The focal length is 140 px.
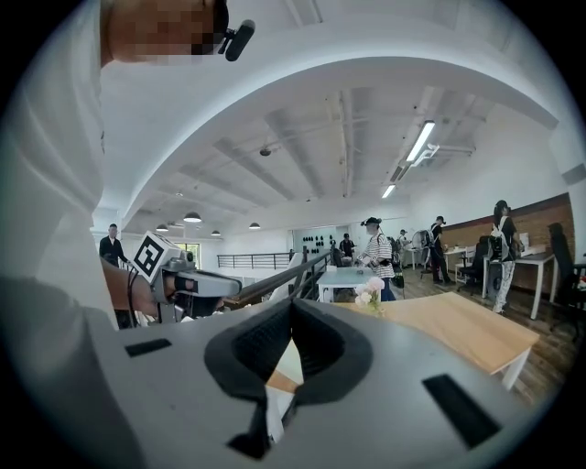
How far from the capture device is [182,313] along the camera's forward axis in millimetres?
181

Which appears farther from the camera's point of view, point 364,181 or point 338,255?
point 364,181

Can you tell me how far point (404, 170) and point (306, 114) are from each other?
2623mm

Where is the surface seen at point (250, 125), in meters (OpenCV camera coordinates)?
(-0.843, -2.071, 2.259)

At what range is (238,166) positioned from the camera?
3.63 metres

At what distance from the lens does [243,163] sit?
3473 millimetres

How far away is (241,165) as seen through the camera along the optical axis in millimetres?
3434

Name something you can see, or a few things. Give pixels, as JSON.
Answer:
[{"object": "table", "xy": [458, 325]}]

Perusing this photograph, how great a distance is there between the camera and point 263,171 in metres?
4.21

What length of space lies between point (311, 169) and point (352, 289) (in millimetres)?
3643

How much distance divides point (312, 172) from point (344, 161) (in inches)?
45.35

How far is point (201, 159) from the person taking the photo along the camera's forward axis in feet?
9.89

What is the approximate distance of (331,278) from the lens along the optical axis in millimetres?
1850

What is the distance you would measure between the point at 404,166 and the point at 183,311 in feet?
12.79

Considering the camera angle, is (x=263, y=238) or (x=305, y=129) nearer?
(x=305, y=129)

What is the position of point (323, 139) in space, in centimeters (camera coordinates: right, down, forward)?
(69.3, -208.8, 276.9)

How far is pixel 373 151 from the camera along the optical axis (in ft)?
9.75

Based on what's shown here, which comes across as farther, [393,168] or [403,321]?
[393,168]
